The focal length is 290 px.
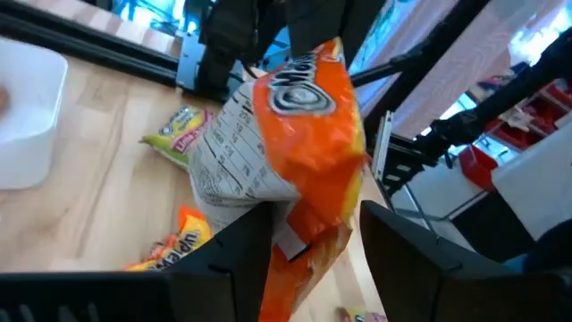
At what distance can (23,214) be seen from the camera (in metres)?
0.27

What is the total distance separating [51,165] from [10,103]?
0.326 ft

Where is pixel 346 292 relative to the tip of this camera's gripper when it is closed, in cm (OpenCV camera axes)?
(6.8, 15.4, 28.2)

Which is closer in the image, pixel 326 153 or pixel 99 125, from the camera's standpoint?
pixel 326 153

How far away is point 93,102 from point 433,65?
61.4 cm

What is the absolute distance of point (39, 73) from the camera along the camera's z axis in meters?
0.32

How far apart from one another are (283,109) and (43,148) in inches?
11.46

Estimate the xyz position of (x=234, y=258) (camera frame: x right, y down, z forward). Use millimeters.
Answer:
(-12, 21, 63)

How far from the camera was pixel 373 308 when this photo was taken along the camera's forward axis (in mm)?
394

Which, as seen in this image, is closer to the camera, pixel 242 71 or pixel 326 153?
pixel 326 153

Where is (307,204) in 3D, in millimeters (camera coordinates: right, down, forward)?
(6, 13, 91)

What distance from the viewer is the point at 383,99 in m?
0.65

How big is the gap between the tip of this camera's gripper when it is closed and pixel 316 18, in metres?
0.07

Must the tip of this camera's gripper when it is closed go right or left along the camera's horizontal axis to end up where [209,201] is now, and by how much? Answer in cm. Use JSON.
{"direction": "left", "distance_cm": 4.0}

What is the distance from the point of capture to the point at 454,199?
9.847 feet

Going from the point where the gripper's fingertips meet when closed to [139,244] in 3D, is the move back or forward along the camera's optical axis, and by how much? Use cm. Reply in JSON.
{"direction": "forward", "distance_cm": 19.5}

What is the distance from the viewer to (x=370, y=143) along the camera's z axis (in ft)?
2.34

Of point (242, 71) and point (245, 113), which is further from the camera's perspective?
point (242, 71)

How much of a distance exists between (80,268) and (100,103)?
0.25 m

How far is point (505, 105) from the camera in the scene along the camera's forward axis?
662mm

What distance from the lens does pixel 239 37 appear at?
1.488 feet

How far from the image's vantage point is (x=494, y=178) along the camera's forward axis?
2.18 metres

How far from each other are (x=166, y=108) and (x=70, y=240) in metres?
0.25

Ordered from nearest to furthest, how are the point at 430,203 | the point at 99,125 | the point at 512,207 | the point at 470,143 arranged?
the point at 99,125 → the point at 470,143 → the point at 512,207 → the point at 430,203

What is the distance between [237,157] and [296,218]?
0.03 meters

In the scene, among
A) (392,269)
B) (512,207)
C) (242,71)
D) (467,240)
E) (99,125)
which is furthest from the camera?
(467,240)

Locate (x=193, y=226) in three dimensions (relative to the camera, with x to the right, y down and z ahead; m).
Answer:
(-0.100, 0.065, 0.302)
